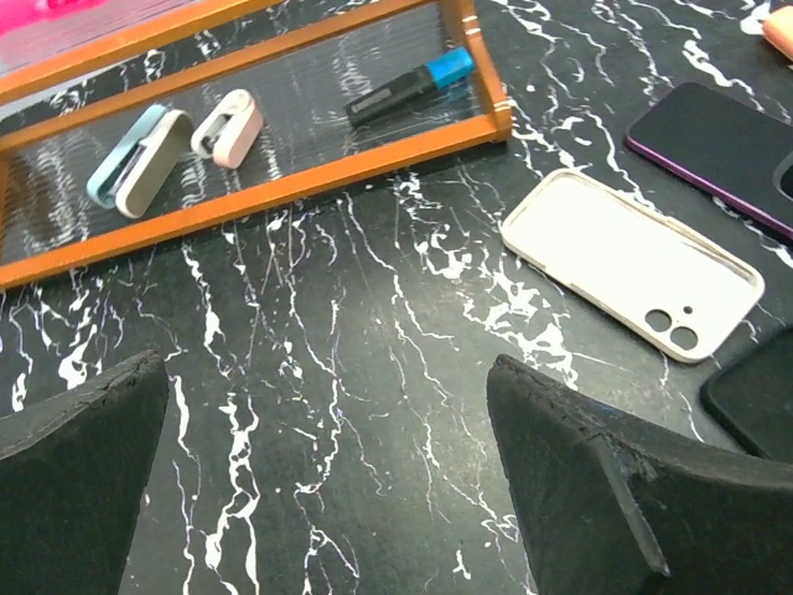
Q: how far are the fingertips from the white phone case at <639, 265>? I need it in centimetres. -> 29.0
Q: how far are the fingertips from the marker at <446, 68>? I need it in centimetres. -> 34.7
